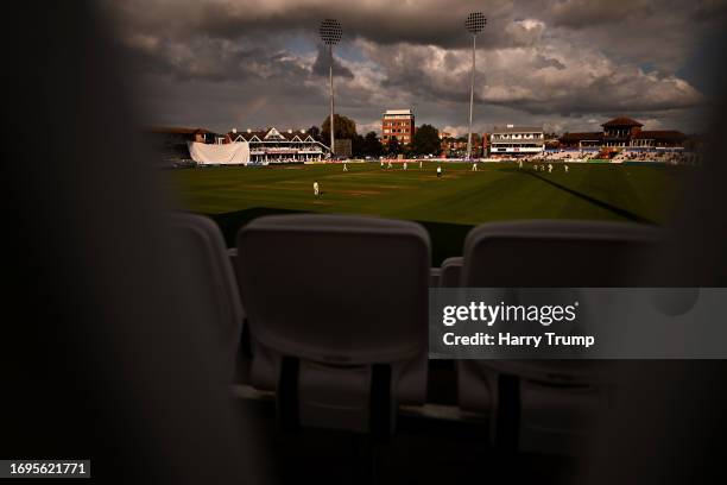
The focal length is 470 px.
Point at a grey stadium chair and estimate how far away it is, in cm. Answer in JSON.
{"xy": [545, 383], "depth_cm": 119.4}
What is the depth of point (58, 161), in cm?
106.2
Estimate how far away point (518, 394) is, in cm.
119.5
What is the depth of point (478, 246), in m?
1.145
